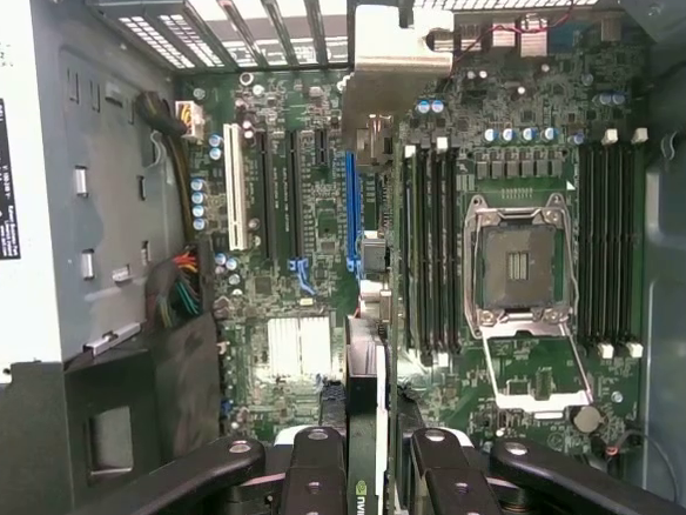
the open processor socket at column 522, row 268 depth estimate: 32.8 centimetres
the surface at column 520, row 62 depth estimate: 31.4 centimetres
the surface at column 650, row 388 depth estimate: 32.7 centimetres
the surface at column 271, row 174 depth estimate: 32.3 centimetres
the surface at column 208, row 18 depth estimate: 23.4 centimetres
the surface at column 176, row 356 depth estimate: 25.1 centimetres
